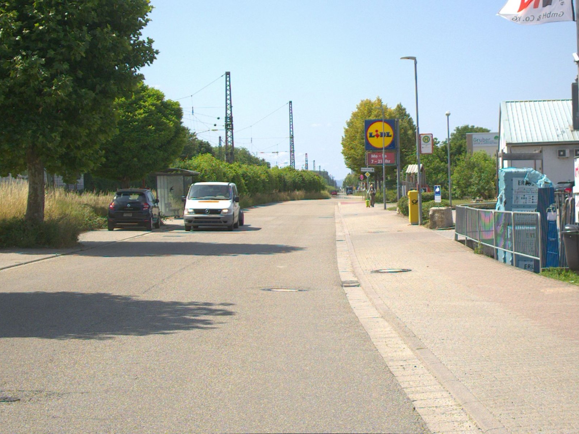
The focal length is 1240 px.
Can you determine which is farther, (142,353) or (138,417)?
(142,353)

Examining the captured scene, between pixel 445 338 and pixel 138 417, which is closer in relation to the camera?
pixel 138 417

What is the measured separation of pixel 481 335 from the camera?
12892mm

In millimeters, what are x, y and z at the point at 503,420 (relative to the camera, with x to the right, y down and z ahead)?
(1407, 1334, 8151)

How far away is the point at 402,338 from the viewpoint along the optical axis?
516 inches

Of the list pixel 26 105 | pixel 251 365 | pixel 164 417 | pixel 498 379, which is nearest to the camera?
pixel 164 417

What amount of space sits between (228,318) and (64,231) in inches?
744

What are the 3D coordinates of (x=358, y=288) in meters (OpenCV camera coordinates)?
(1.12, 1.16, 20.15)

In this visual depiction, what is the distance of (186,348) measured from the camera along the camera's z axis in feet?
40.9

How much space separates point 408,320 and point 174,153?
36.4 m

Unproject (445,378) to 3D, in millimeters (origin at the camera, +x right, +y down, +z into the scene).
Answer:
(1274, 1312, 10121)

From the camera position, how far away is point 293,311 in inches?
647

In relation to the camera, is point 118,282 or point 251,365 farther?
point 118,282

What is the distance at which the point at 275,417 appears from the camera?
8.63 meters

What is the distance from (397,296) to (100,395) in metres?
9.29

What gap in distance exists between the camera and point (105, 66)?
3311cm

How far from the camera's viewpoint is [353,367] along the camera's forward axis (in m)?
11.0

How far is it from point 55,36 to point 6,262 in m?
7.59

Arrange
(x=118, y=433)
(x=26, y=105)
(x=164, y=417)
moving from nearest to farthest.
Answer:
1. (x=118, y=433)
2. (x=164, y=417)
3. (x=26, y=105)

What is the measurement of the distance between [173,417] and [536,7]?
44.1ft

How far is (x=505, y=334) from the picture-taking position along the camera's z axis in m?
12.9

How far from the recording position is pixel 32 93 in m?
32.8

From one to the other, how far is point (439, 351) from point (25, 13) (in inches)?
858
